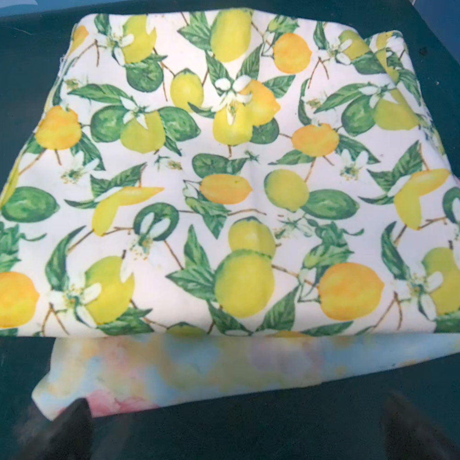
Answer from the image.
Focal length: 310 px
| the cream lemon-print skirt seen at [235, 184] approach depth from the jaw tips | 8cm |
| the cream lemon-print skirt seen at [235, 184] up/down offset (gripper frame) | up 5cm |
